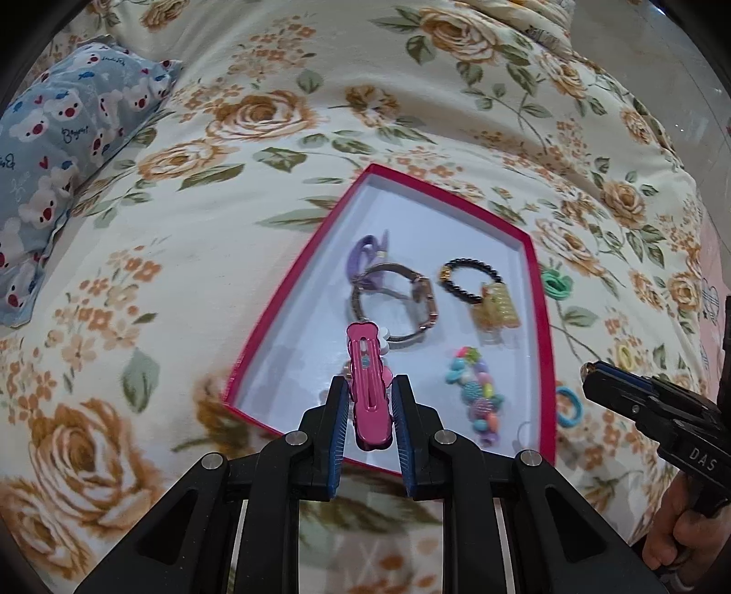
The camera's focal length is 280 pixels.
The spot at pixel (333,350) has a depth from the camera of nineteen centimetres.
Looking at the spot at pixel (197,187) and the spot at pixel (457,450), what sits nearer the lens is the spot at pixel (457,450).
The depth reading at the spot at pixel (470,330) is twenty-two centimetres.
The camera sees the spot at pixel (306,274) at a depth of twenty-one centimetres.
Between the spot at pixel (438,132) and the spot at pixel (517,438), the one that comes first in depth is the spot at pixel (517,438).
